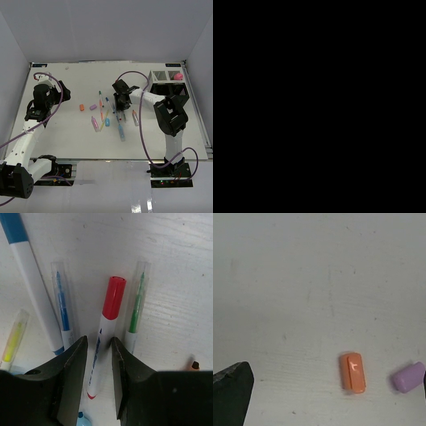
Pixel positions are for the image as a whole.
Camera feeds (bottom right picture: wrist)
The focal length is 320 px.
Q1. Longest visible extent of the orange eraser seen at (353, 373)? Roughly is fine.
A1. That's around 0.05 m.

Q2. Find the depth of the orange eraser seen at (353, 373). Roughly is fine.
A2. 0.35 m or so.

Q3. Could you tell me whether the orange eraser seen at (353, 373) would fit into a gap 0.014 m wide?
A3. No

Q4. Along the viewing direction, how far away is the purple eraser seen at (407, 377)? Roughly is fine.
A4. Estimated at 0.37 m.

